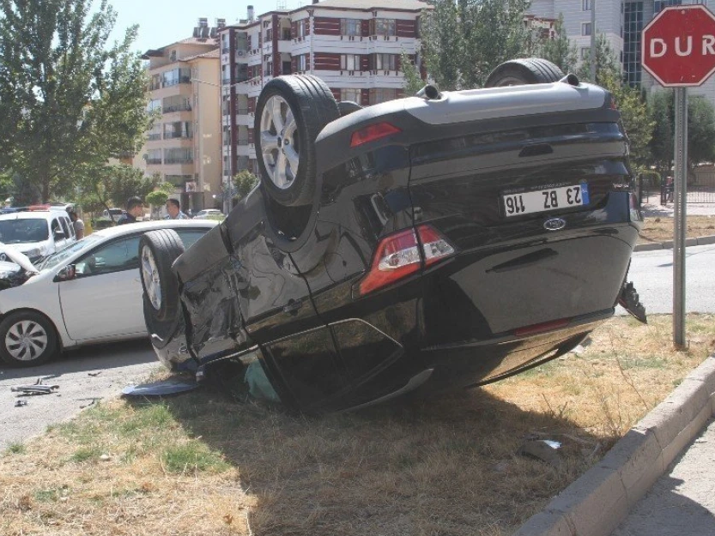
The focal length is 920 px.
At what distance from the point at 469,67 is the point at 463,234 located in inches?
1037

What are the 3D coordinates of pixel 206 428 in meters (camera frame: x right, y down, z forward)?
(-0.95, 1.01, 5.77)

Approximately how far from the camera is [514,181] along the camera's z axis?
436 cm

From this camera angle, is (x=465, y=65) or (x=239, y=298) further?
(x=465, y=65)

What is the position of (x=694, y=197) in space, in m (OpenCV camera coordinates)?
(15.87, -3.31, 44.12)

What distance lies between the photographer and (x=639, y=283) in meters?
13.1

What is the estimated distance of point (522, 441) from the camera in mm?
5139

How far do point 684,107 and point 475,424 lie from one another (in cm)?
352

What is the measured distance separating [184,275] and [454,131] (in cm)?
300

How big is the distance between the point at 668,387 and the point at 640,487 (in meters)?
1.77

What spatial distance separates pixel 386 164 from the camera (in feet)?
14.0

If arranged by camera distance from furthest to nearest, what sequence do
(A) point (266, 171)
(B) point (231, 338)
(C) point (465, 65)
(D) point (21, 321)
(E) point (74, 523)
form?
(C) point (465, 65) > (D) point (21, 321) > (B) point (231, 338) > (A) point (266, 171) > (E) point (74, 523)

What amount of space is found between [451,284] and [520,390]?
231cm

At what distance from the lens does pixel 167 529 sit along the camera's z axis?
4026mm

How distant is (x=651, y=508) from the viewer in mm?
4477

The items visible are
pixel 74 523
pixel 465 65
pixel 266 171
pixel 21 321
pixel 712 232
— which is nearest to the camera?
pixel 74 523

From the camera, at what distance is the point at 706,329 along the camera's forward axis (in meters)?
8.30

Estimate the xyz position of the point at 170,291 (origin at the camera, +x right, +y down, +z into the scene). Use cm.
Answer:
(-144, 18, 706)

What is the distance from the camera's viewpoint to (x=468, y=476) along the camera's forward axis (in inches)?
178

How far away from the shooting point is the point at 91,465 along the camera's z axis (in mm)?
5076

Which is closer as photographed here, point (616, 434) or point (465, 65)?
point (616, 434)

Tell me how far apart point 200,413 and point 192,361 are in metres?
0.72

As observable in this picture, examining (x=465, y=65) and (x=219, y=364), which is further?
(x=465, y=65)
